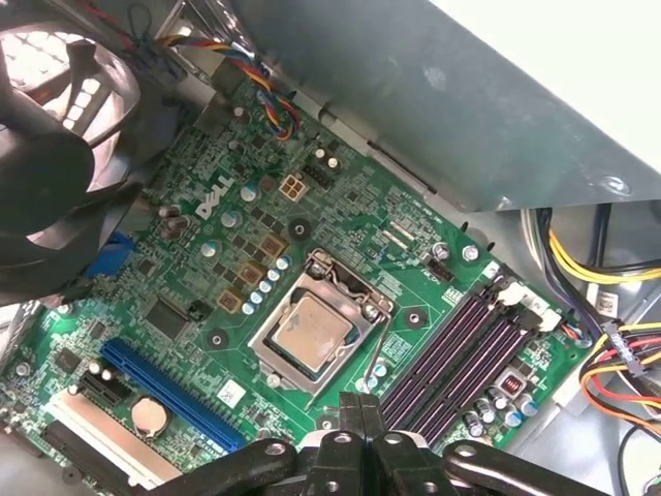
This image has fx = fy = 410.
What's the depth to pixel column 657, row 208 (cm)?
About 20.7 centimeters.
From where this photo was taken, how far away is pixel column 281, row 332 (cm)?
The depth is 20.9 centimeters.
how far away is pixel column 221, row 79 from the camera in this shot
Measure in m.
It's roughly 0.191 meters from the lens.
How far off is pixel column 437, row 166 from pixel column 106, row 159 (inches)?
approx 5.1 inches
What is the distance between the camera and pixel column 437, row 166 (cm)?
16.5 centimeters, roughly.
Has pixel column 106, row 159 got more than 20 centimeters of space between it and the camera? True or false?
False
